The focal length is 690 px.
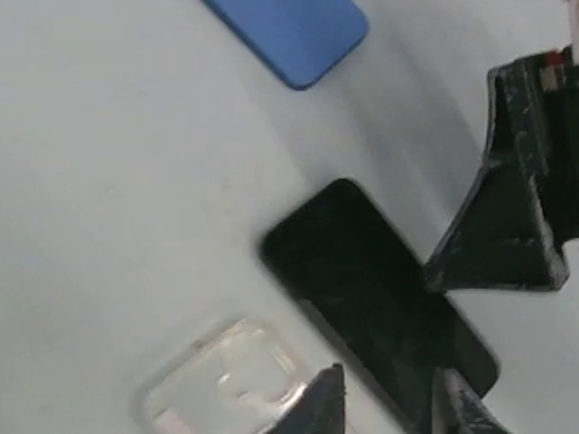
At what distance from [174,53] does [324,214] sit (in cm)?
11.4

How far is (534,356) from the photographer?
39.2 cm

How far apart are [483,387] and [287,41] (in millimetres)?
223

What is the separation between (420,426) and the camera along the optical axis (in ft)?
1.142

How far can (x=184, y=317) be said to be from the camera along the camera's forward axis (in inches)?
13.34

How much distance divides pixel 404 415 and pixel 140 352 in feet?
0.449

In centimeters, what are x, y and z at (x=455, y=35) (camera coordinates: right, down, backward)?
(10.8, -11.6, -44.5)

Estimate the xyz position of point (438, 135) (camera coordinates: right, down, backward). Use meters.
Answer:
(0.091, -0.050, -0.418)

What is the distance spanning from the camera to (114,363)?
32.3 cm

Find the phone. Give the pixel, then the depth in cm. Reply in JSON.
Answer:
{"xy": [371, 307], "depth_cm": 36.0}

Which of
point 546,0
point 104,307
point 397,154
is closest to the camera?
point 104,307

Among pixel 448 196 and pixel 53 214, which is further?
pixel 448 196

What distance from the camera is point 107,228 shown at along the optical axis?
1.122 feet

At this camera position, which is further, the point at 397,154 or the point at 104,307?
the point at 397,154

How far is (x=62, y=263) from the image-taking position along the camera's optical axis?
0.331 metres

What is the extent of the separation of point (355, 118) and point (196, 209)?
11.0 centimetres

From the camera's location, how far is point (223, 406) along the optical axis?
0.331m

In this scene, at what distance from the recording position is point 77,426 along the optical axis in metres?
0.310
